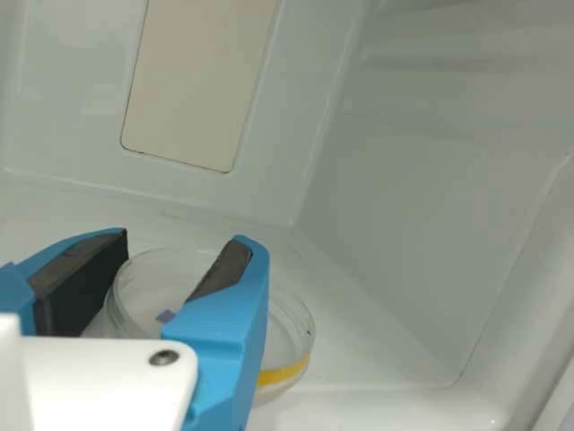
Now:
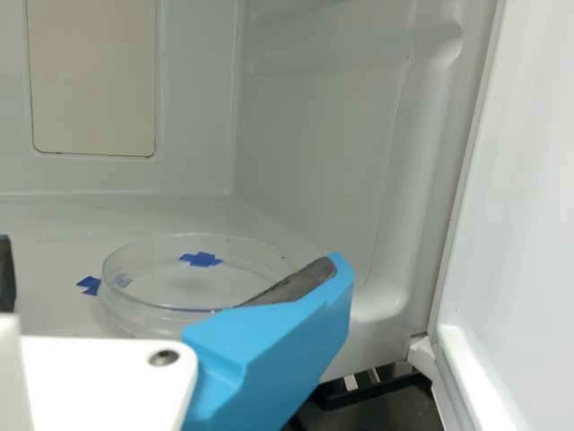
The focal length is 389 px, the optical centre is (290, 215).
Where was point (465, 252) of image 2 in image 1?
out of view
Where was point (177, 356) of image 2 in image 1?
on the gripper
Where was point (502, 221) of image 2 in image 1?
out of view
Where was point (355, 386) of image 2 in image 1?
out of view
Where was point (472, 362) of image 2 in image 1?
out of view
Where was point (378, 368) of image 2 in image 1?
out of view
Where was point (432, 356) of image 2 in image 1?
out of view
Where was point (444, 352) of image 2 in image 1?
out of view
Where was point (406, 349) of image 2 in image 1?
out of view
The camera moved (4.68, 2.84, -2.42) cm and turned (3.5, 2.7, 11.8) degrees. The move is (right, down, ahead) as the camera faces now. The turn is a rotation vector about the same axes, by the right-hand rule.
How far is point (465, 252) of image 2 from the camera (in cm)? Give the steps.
In image 1: out of view, so can't triangulate
Depth: about 17.0 cm
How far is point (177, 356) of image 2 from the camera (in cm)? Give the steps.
In image 1: it moves with the camera, so can't triangulate
Depth: about 7.0 cm
